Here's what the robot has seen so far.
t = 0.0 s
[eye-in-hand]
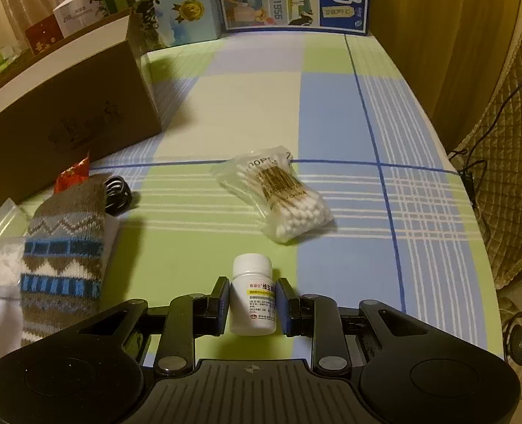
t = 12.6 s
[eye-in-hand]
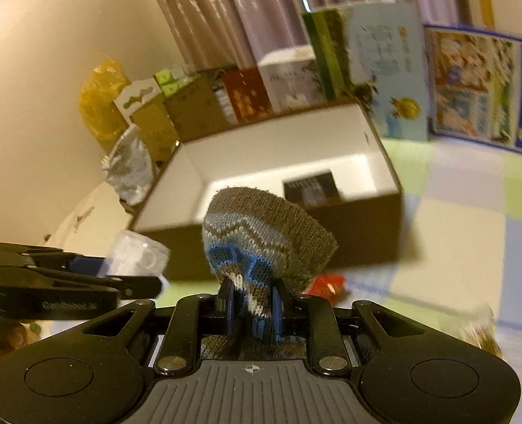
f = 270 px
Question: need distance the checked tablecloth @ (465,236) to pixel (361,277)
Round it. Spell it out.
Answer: sixteen centimetres

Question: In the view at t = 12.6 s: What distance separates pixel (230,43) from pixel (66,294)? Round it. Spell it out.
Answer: one hundred seventy centimetres

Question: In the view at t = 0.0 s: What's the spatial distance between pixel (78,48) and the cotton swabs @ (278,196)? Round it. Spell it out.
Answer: forty-four centimetres

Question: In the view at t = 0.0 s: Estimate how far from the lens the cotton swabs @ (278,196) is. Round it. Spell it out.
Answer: nineteen centimetres

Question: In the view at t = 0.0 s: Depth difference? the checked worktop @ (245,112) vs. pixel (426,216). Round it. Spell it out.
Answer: nine centimetres

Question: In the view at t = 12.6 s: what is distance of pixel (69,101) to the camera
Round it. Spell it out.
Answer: one hundred twenty-five centimetres

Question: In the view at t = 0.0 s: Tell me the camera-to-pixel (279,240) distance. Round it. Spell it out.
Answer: nineteen centimetres

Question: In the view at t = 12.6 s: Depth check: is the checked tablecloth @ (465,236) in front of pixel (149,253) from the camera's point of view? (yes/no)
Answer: no

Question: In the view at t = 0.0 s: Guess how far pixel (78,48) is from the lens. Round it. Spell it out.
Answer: thirty-two centimetres

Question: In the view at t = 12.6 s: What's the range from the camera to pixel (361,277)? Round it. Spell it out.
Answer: thirty-one centimetres

